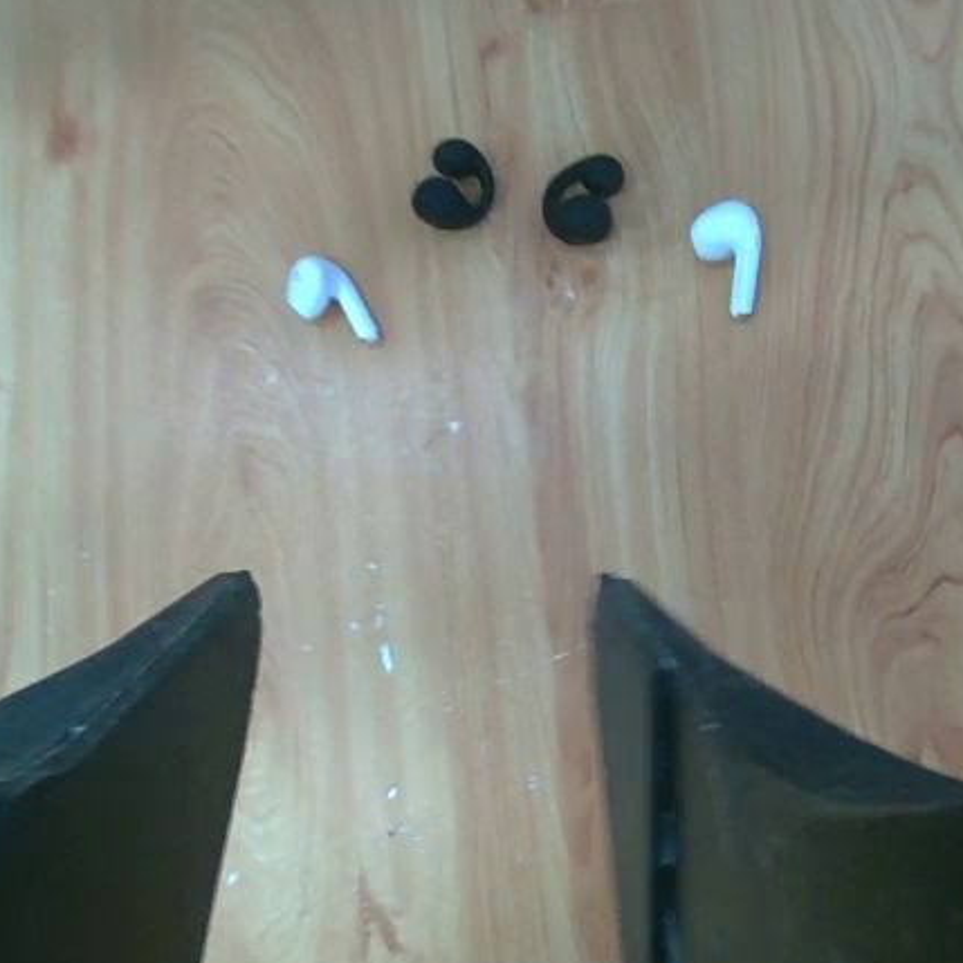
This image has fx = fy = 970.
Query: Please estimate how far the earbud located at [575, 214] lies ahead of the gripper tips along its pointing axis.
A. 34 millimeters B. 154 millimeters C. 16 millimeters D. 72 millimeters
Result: B
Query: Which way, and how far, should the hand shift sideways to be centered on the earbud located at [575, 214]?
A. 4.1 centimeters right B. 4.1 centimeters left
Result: A
